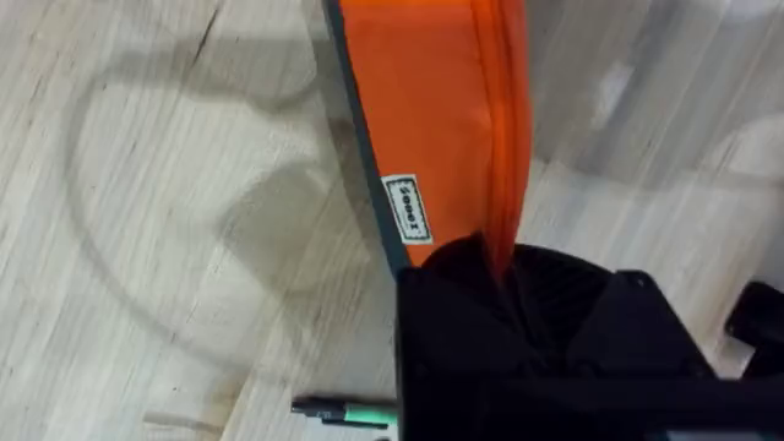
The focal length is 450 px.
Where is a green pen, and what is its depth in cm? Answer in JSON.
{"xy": [341, 412], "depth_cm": 27.4}
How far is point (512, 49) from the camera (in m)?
0.19
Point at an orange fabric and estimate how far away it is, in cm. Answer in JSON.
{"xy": [436, 49], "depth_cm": 20.1}
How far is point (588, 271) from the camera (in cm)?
16.5
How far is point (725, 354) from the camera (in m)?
0.35
